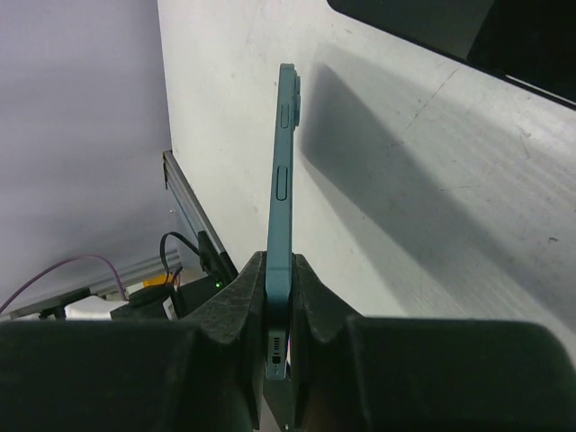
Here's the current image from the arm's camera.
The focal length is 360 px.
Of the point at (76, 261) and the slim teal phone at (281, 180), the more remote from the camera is the point at (76, 261).
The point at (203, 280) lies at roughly 49.2 centimetres from the camera.
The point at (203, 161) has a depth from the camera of 45.3 centimetres.
